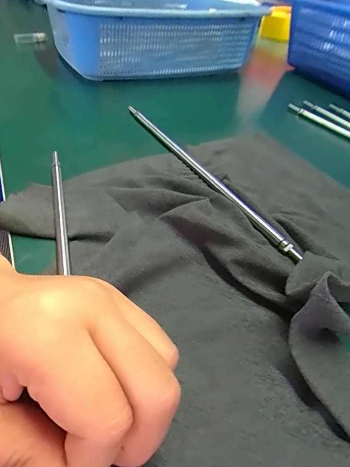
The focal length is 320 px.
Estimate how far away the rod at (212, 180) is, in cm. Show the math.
Endpoints: (128, 108), (300, 261)
True size ≈ 20.9 cm
Apparent size = √((300 − 128)² + (261 − 108)²) = 230 px
Distance from the camera = focal length × true size / apparent size = 320 × 20.9 / 230 = 29.1 cm
